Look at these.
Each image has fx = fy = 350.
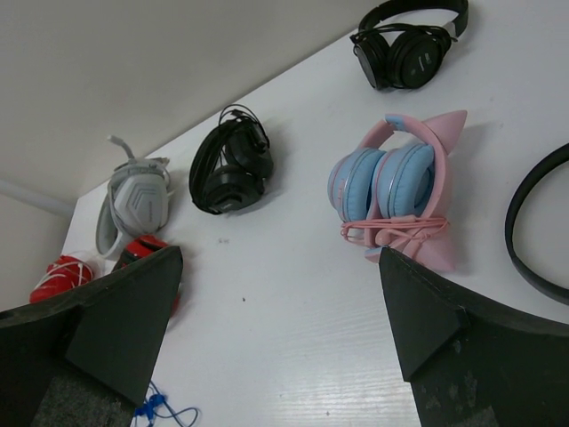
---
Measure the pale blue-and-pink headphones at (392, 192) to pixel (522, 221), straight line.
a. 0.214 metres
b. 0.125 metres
b.
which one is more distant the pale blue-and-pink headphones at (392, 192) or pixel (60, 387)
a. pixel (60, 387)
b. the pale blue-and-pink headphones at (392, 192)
b.
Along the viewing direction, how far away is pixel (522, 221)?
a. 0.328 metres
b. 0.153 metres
a.
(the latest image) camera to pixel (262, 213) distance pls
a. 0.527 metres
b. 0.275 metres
a.
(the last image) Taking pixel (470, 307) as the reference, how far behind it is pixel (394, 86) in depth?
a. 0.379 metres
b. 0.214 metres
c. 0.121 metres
a.
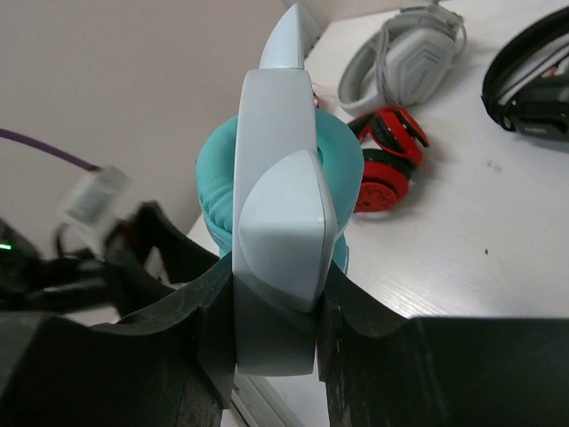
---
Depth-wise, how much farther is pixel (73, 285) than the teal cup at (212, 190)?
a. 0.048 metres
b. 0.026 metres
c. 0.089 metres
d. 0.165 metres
d.
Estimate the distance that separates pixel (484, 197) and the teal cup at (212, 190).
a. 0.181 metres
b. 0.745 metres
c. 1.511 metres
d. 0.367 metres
d.
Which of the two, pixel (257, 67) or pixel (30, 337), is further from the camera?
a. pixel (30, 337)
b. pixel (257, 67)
b.
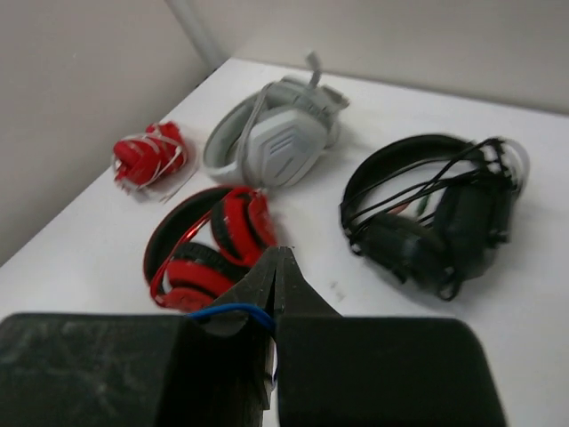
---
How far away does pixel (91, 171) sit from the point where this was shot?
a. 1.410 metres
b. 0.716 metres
b.
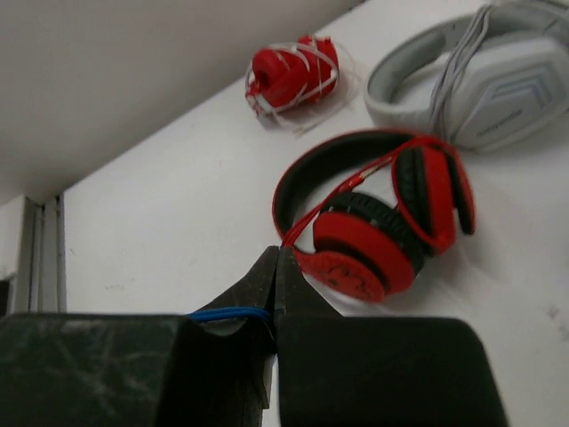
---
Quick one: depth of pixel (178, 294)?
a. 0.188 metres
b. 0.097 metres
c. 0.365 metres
c.
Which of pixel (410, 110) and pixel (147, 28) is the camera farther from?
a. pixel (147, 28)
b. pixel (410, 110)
a.
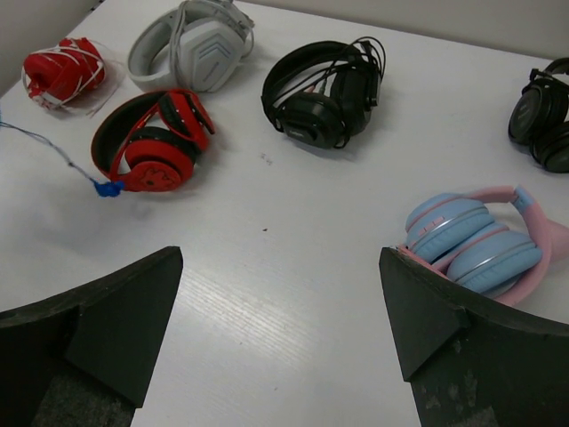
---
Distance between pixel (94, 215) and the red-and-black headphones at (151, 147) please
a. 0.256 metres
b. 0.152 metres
b.
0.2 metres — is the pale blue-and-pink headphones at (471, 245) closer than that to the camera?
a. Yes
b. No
b.
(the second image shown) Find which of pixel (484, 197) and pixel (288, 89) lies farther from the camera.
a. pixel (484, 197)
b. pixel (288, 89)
a.
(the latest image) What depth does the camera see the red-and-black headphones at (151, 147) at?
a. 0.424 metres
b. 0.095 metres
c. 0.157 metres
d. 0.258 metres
a.
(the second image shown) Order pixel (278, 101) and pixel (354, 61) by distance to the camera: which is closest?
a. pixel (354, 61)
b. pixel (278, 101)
b.
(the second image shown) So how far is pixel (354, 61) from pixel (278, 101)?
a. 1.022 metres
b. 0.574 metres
b.
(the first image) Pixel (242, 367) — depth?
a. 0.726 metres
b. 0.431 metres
b.
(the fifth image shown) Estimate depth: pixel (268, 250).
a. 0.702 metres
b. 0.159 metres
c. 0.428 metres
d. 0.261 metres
c.
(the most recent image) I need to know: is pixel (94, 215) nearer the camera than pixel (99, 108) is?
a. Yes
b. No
a.
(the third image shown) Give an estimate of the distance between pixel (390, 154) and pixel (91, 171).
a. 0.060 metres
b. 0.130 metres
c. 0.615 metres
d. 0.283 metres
c.
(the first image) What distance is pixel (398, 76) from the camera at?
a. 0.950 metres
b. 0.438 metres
b.
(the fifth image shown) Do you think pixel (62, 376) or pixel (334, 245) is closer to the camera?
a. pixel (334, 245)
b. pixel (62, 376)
b.
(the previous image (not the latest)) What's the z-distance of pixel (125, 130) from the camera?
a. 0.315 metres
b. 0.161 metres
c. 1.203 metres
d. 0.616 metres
d.
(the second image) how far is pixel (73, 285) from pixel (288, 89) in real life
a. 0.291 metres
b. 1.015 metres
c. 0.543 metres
a.
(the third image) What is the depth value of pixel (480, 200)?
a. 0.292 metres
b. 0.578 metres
a.
